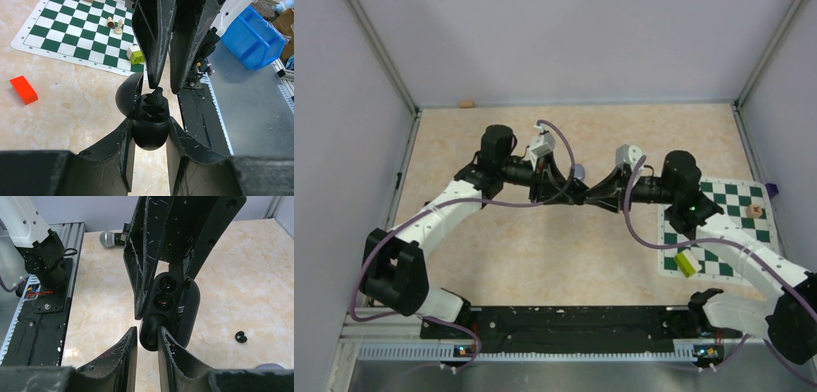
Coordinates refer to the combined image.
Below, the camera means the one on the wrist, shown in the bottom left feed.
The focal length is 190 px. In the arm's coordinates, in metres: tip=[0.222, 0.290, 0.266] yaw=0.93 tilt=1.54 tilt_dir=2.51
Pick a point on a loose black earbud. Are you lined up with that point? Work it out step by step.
Loose black earbud: at (241, 337)
Going straight down, the gripper lands at: (147, 336)
Offset right in the picture ~ 0.199 m
Offset up in the picture ~ 0.127 m
Picture right, in the arm's axes = (cos(yaw), sin(yaw)) = (cos(0.93), sin(0.93)) = (0.598, 0.802)
Picture up, in the arm's axes = (-sin(yaw), cos(yaw)) = (-0.802, 0.598)
Move = offset right * picture right + offset up * picture up = 0.199 * (0.598, 0.802) + 0.127 * (-0.802, 0.598) = (0.017, 0.236) m
New position = tip + move = (0.222, 0.290) + (0.017, 0.236) = (0.239, 0.526) m
Length of the move = sqrt(0.017**2 + 0.236**2) = 0.237 m
Lined up (within 0.02 m)? 0.237 >= 0.02, so no
